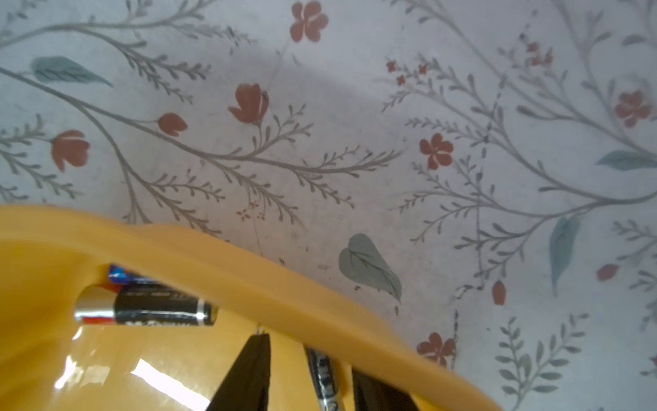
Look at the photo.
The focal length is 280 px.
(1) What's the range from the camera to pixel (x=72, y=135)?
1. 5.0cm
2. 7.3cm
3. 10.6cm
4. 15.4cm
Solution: 3.
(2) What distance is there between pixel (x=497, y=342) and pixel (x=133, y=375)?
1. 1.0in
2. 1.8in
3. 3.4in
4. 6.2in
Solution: 4.
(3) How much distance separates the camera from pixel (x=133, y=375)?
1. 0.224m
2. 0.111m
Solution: 2.
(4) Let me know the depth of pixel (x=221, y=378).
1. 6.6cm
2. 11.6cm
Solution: 2.
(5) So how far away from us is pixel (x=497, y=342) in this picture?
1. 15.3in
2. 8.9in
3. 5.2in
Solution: 3.
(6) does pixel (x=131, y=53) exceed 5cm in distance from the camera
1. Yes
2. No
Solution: 1.
